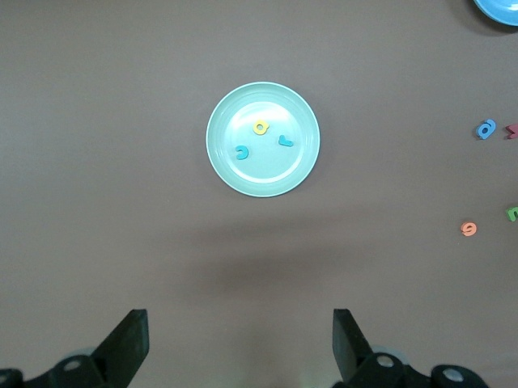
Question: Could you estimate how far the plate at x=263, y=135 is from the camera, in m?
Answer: About 0.561 meters from the camera.

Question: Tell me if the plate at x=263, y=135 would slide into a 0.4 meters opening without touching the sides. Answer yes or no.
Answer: yes

